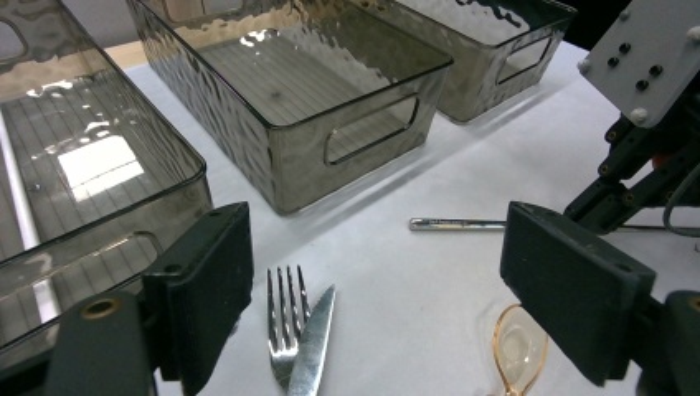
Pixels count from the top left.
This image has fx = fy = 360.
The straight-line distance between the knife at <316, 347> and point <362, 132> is 7 inches.
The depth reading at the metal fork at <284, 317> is 8 inches.
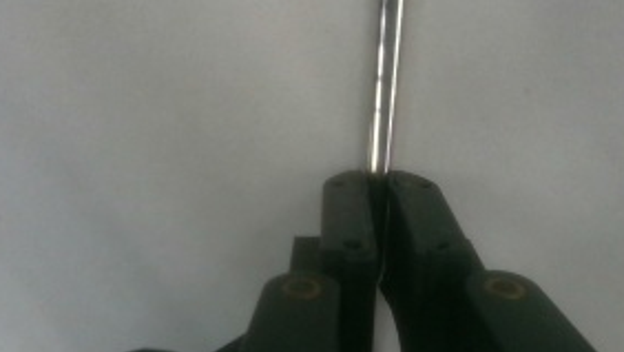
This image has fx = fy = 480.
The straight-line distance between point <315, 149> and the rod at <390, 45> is 1 inch.
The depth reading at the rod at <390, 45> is 4 inches.
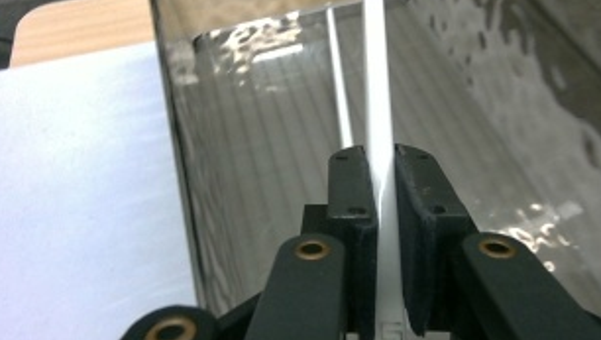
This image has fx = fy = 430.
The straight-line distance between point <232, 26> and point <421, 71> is 5 inches.
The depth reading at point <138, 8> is 12 inches.
